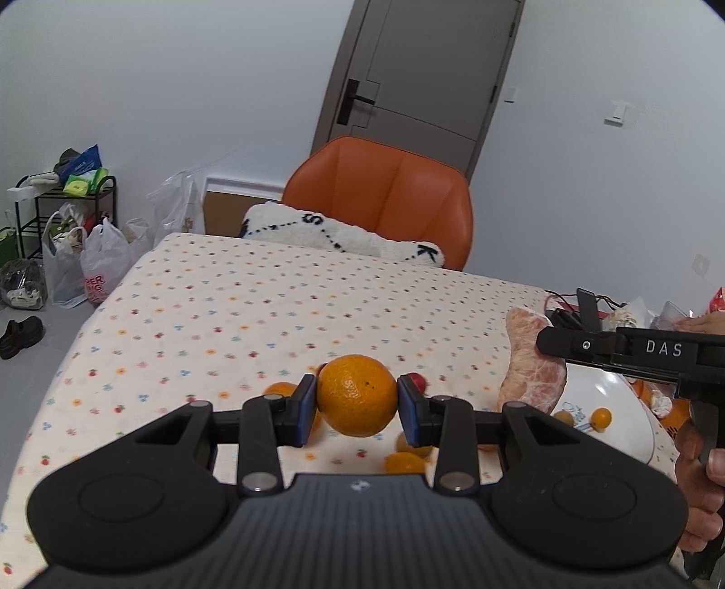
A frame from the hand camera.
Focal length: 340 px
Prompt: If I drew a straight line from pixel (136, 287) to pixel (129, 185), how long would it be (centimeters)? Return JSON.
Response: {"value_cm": 155.1}

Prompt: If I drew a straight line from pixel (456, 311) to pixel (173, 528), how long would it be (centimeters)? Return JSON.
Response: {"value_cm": 44.1}

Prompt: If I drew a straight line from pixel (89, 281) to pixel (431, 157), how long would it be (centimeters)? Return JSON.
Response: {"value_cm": 175.5}

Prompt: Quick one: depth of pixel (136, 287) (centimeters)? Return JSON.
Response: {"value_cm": 30.4}

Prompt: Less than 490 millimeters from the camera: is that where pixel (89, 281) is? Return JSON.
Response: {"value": false}

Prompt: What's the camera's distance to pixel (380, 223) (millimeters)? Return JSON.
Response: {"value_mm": 861}

